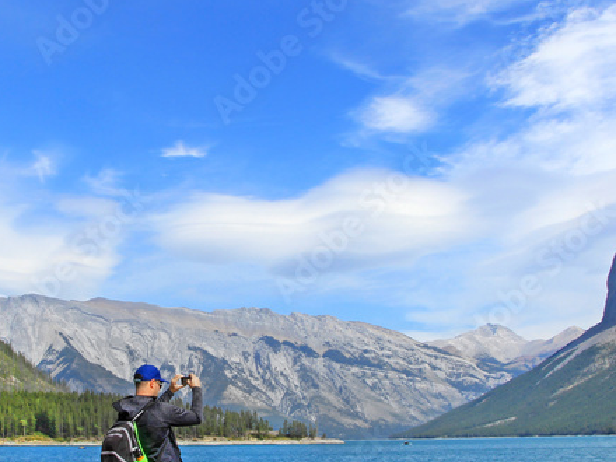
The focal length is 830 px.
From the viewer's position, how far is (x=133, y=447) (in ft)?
38.1

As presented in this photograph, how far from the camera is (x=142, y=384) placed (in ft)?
40.2

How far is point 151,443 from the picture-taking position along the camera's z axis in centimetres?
1185

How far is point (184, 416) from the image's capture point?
1199cm
